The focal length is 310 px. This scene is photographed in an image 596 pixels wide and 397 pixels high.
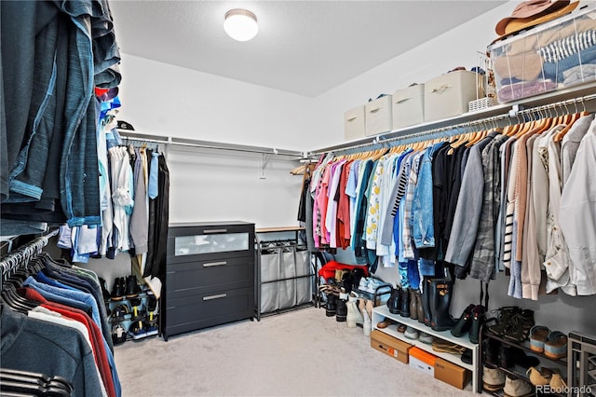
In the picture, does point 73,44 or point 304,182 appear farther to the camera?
point 304,182

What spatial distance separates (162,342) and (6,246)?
192 cm

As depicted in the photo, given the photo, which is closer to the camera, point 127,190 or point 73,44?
point 73,44

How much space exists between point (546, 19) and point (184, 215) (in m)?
3.24

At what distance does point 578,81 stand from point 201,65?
308cm

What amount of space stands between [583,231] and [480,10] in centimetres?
186

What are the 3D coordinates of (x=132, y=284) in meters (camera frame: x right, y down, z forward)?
(-1.51, 0.78, 2.83)

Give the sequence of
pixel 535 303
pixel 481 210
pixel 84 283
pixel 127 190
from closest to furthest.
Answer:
pixel 84 283 < pixel 481 210 < pixel 535 303 < pixel 127 190

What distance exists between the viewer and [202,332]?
292cm

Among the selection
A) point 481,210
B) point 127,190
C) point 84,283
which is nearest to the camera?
point 84,283

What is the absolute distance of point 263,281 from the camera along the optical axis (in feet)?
10.8

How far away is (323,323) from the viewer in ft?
10.3

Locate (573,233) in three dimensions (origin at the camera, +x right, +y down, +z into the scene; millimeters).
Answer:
(1184, 150, 1336)

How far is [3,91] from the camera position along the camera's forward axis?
0.52m

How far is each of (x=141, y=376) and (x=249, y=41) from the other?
2.80 meters

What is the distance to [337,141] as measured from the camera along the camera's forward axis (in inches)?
151

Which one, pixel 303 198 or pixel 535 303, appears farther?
pixel 303 198

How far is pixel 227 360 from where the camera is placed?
2406 mm

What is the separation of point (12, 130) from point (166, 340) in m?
2.68

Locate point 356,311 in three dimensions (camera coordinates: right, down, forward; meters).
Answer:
(0.57, 1.11, 3.06)

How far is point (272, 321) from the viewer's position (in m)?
3.17

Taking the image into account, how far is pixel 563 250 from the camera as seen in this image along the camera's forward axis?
141 cm

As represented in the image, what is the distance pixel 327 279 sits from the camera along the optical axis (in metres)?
3.52
